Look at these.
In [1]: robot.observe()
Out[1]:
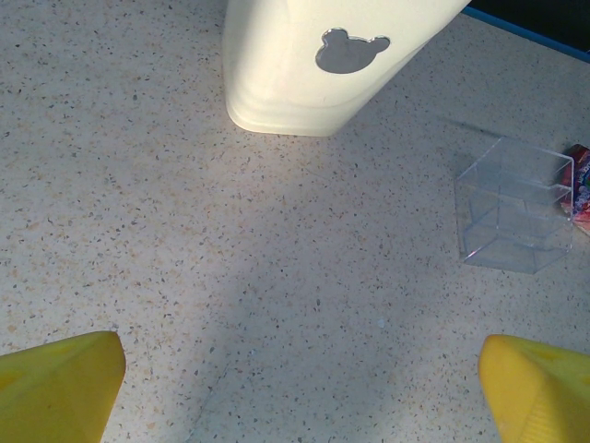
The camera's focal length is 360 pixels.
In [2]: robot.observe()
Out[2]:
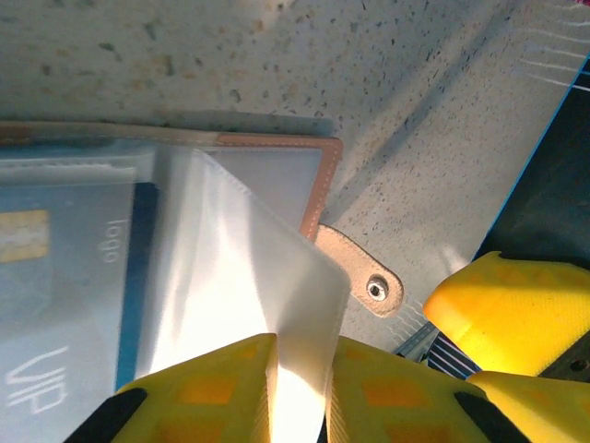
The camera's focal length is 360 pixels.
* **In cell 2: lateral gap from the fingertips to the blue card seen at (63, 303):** 2.1 in to the left
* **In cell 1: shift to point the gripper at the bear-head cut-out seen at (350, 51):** 1.2 in to the right, 2.6 in up
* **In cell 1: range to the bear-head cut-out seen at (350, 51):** 9.2 in
